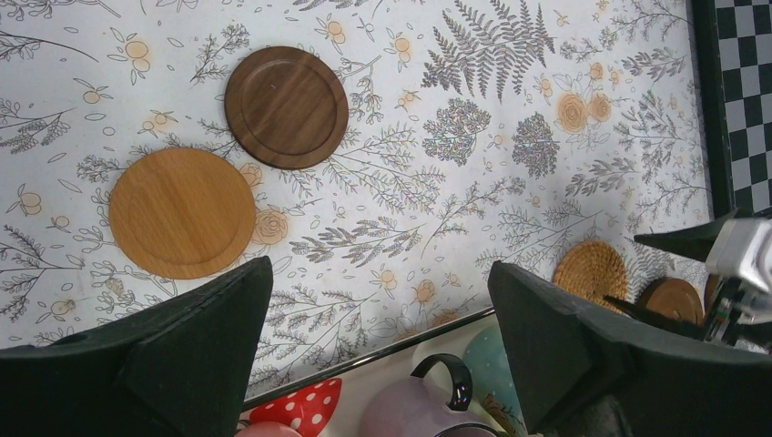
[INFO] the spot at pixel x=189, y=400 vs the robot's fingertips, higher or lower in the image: lower
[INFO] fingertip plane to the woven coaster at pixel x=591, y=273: 14.4 cm
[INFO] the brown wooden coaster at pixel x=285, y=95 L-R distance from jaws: 7.4 cm to the left
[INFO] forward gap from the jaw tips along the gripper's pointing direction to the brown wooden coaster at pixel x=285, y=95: 17.5 cm
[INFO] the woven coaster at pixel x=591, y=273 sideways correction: 21.9 cm to the right
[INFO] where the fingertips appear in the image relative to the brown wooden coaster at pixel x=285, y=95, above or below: below
